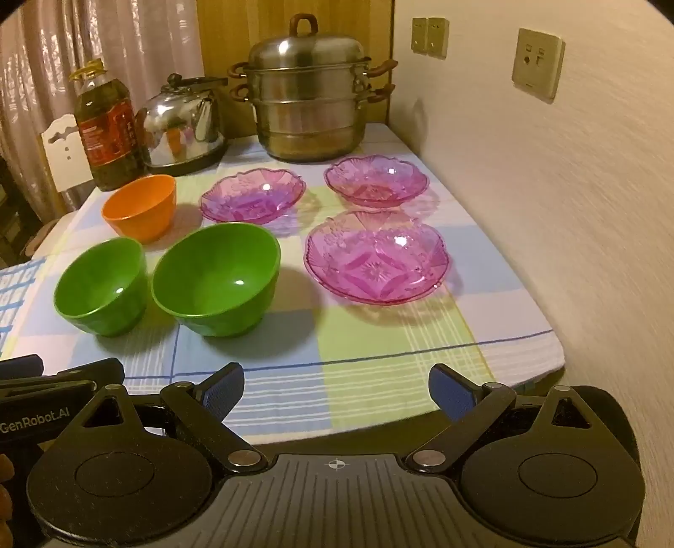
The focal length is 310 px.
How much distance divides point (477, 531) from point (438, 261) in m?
0.371

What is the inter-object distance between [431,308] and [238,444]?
33.8cm

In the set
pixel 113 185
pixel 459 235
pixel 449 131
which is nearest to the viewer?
pixel 459 235

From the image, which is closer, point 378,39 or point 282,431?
point 282,431

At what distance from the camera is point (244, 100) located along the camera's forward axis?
2.025ft

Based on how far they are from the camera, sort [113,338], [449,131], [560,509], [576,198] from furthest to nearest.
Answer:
1. [449,131]
2. [113,338]
3. [576,198]
4. [560,509]

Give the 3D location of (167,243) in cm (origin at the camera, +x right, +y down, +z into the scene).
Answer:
(-28.5, -8.3, 47.9)

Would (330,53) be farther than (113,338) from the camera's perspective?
Yes

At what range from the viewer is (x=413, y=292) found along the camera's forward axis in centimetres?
37.5

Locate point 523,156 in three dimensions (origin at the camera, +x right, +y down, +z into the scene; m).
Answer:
(0.257, -0.186, 0.347)

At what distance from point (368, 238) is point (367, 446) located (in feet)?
0.919

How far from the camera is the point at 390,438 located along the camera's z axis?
28.6cm

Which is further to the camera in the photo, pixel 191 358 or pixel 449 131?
pixel 449 131

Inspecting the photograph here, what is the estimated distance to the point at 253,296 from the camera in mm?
285

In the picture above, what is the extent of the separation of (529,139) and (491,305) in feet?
0.757

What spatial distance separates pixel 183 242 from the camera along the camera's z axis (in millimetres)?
351

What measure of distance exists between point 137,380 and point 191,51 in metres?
1.629

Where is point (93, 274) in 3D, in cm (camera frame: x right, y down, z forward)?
(-35.6, -2.6, 36.4)

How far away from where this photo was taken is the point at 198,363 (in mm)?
324

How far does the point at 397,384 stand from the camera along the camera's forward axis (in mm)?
305

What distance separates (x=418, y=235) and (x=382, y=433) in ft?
0.869

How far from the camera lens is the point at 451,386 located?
0.360ft

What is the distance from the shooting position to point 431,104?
56.8 cm
